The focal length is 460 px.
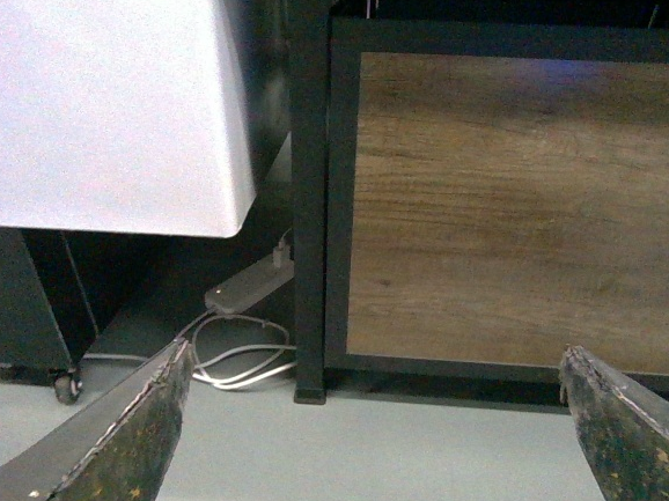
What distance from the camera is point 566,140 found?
45.8cm

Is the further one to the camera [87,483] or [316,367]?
[316,367]

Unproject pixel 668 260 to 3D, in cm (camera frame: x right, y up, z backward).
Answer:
(38.1, -1.2, -52.1)

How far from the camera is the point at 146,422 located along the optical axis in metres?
0.078

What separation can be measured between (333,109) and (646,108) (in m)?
0.299

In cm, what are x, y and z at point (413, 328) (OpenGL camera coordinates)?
(10.5, -10.3, -61.0)

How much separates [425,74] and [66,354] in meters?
0.656

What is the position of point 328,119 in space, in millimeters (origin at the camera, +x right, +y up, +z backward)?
(-6, 135, -478)

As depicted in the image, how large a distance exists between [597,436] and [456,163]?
421mm

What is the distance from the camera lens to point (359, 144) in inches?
18.92

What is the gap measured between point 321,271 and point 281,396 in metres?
0.272

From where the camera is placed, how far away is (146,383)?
8.0 cm

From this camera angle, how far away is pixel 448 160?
1.572ft

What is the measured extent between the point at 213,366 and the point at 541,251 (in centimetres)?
55.3

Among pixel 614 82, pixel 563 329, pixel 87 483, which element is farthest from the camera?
pixel 563 329

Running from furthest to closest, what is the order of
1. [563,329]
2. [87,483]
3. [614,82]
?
[563,329]
[614,82]
[87,483]

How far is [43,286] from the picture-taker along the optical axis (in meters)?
0.643

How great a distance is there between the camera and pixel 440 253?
0.541 m

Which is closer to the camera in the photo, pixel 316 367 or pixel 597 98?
pixel 597 98

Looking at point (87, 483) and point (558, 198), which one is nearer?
point (87, 483)

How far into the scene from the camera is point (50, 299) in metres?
0.660

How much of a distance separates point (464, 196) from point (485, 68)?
5.10 inches

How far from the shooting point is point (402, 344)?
63.1 cm
